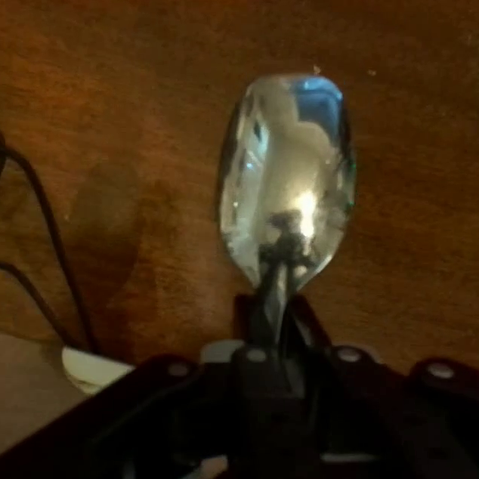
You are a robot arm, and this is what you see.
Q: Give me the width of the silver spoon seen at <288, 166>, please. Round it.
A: 4 centimeters
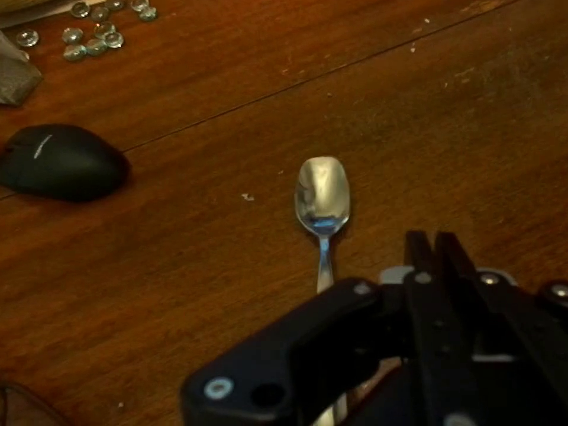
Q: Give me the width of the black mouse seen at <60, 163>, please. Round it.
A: 6 centimeters
